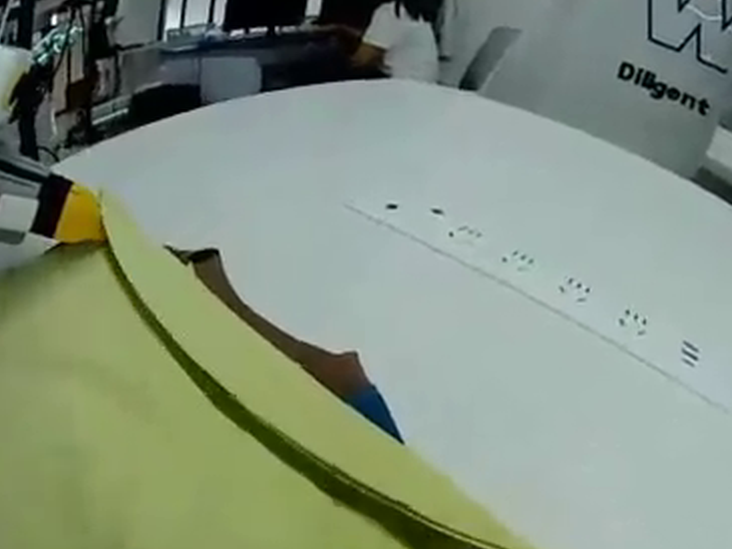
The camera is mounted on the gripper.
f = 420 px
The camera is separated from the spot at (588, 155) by 56 cm.
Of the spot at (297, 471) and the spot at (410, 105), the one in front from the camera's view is the spot at (297, 471).
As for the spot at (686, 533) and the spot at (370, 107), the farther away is the spot at (370, 107).
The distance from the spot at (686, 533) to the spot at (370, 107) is 64 cm.
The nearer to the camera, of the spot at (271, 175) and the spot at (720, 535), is the spot at (720, 535).
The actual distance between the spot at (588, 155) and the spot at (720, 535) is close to 57 cm.
